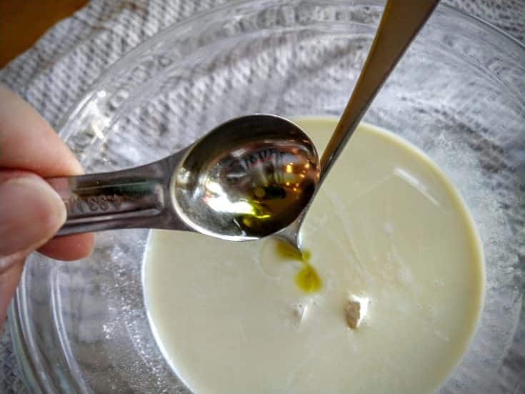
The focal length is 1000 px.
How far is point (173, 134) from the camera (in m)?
0.374
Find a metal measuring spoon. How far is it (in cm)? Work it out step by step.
Location: (204, 185)
Opposite edges: (67, 209), (318, 164)
Apparent size = √((318 - 67)² + (209 - 164)²) = 255 px
Actual size ≈ 7.5 cm
Distance = focal length · actual size / apparent size = 1000 · 7.5 / 255 = 29.4 cm
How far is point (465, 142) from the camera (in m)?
0.357
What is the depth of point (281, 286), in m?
0.327
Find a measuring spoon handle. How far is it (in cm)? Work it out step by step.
Location: (118, 199)
Opposite edges: (66, 204), (170, 194)
Apparent size = √((170 - 66)² + (204 - 194)²) = 104 px
Actual size ≈ 2.9 cm
Distance = focal length · actual size / apparent size = 1000 · 2.9 / 104 = 27.9 cm
